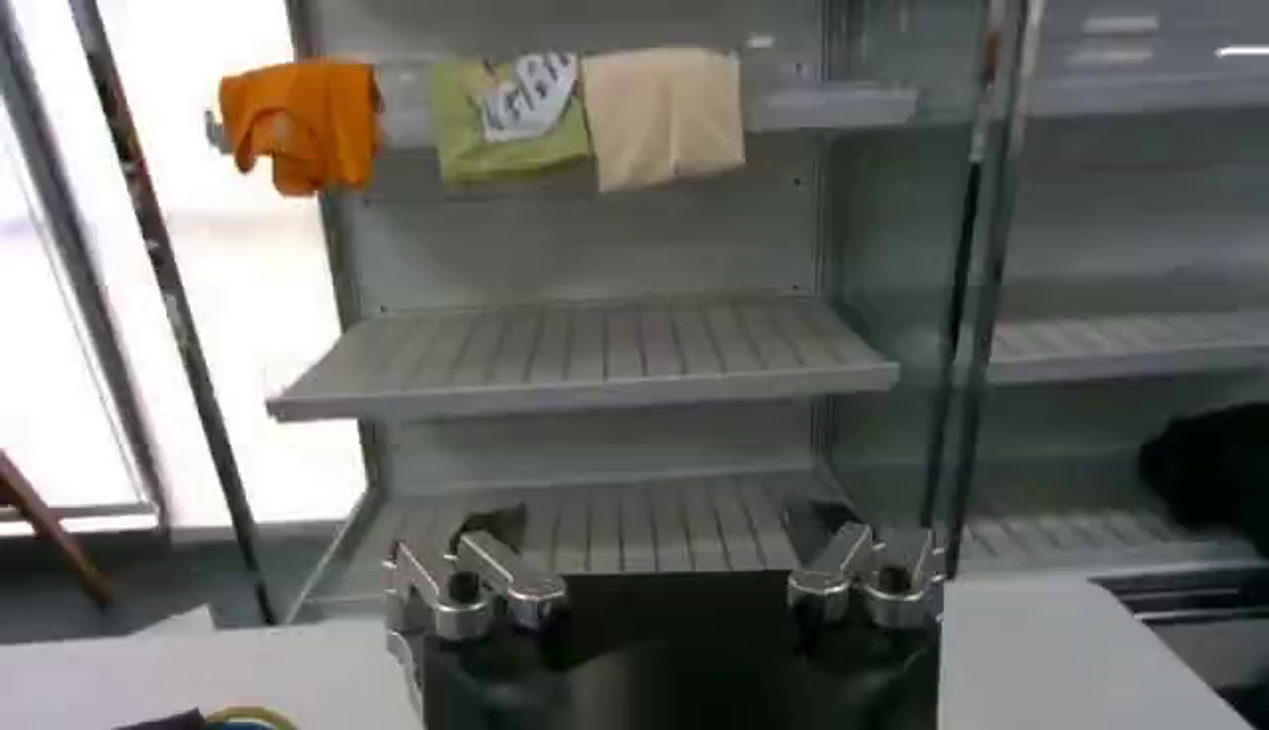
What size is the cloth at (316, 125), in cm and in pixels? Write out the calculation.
True size ~ 18.5 cm
Endpoints: (228, 137), (376, 118)
Size in the image = sqrt((376 - 228)**2 + (137 - 118)**2) = 149 px
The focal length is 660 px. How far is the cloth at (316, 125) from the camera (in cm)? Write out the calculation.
Distance = focal length * true size / size in the image = 660 * 18.5 / 149 = 81.9 cm
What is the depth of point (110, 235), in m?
1.445
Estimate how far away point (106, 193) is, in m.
1.414
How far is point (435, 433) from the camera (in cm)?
133.2
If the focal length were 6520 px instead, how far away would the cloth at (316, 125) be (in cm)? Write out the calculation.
Distance = focal length * true size / size in the image = 6520 * 18.5 / 149 = 809.5 cm
